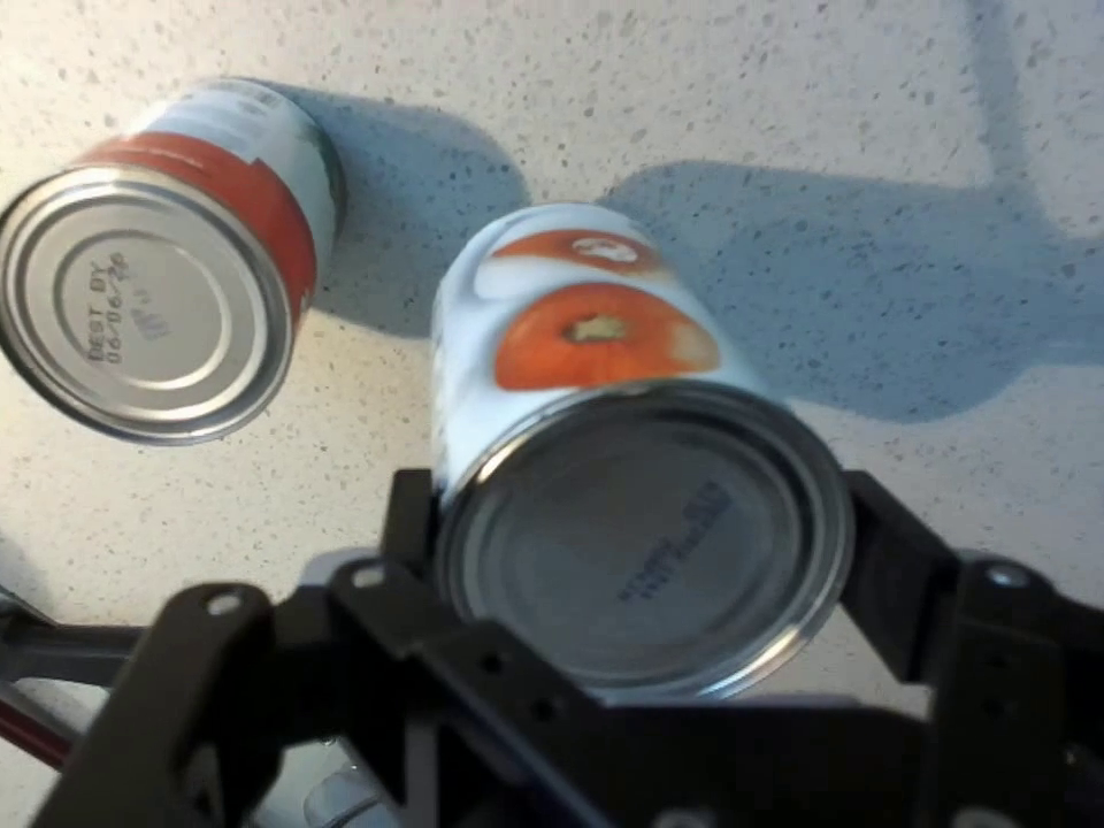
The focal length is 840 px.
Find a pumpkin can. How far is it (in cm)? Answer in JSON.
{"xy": [161, 251], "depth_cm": 19.9}
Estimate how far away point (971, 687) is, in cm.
8.9
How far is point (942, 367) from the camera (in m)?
0.341
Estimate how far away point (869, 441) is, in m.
0.360
